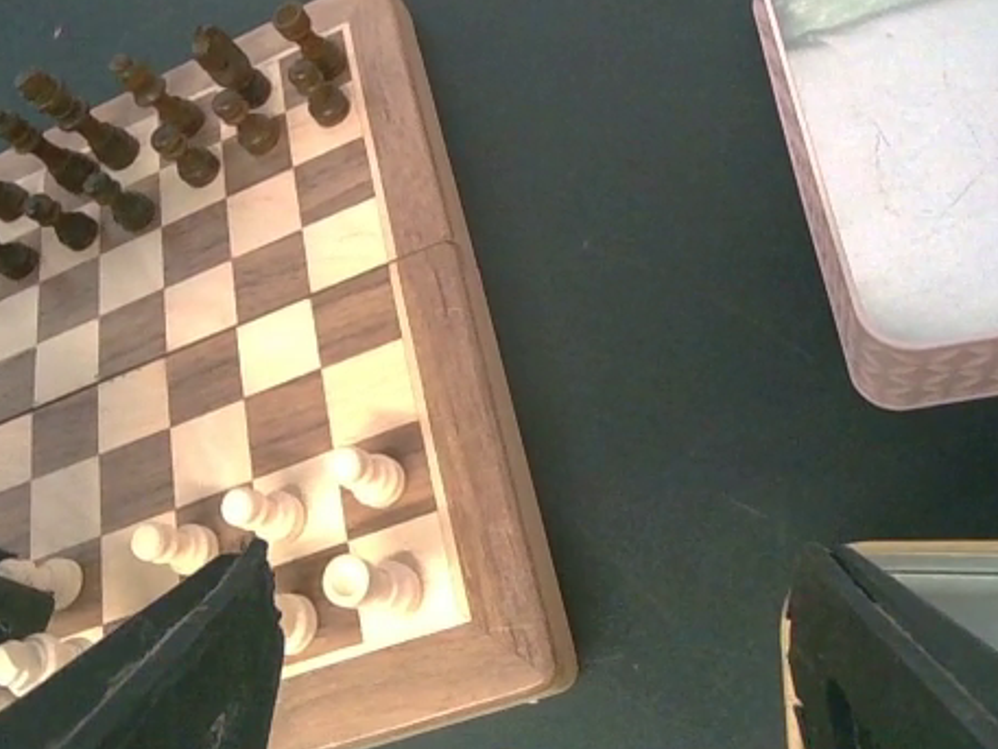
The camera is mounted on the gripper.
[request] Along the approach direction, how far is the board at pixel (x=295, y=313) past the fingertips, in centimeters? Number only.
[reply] 19.5
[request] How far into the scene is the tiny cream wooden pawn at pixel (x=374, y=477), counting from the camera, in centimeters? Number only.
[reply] 25.0
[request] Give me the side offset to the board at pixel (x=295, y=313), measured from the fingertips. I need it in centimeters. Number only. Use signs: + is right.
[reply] -8.1
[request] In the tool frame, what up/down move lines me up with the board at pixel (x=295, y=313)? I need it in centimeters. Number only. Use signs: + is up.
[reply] -6.4
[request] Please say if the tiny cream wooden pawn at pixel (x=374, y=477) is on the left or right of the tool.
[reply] left
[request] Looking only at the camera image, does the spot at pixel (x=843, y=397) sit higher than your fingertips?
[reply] yes
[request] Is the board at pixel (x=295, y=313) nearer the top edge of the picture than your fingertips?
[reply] yes
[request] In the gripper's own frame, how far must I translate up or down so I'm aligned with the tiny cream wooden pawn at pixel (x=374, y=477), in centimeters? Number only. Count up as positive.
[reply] -8.4
